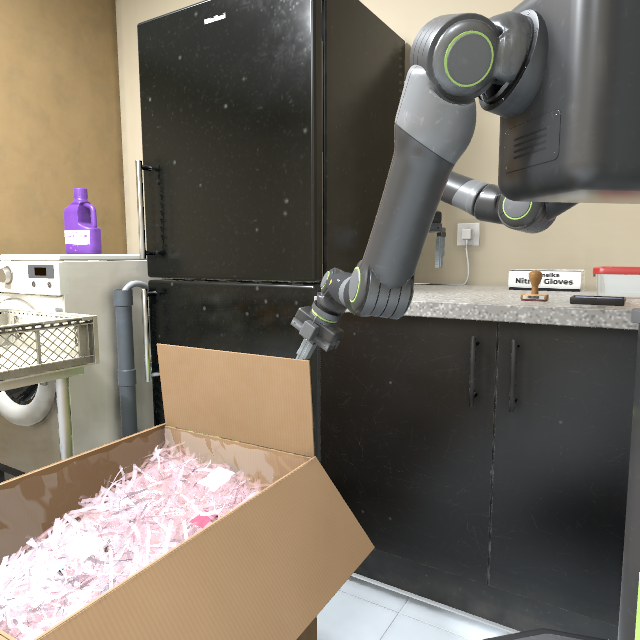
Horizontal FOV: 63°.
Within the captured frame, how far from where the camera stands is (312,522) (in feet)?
3.490

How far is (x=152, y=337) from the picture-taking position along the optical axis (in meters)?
1.965

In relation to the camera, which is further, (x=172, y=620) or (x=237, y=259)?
(x=237, y=259)

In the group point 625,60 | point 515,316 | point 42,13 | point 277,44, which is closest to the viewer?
point 625,60

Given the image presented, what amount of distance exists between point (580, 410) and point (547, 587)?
1.459 feet

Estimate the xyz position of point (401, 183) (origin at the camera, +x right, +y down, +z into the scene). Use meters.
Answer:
(0.115, -0.193, 0.740)

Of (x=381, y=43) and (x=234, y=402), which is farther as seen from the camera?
(x=381, y=43)

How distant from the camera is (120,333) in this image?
1.928m

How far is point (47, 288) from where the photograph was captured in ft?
5.896

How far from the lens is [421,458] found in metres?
1.387

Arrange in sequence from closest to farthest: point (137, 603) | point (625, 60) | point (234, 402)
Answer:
point (625, 60), point (137, 603), point (234, 402)

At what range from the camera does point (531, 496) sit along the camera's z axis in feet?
4.094

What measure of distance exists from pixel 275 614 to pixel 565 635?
0.572 meters

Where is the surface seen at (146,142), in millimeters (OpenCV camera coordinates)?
(-620, -634, 1873)

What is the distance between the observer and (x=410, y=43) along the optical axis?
200.4cm

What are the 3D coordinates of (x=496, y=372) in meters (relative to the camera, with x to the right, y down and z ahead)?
(0.427, 0.127, 1.269)

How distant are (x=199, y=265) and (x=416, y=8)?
1270mm

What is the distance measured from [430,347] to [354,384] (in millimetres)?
252

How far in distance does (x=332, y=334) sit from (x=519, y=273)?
0.838 metres

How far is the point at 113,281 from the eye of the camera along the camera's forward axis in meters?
1.940

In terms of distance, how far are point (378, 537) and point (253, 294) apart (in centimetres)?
82.0

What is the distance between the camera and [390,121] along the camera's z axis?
1.939 meters

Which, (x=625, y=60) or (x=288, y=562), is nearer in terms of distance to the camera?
(x=625, y=60)
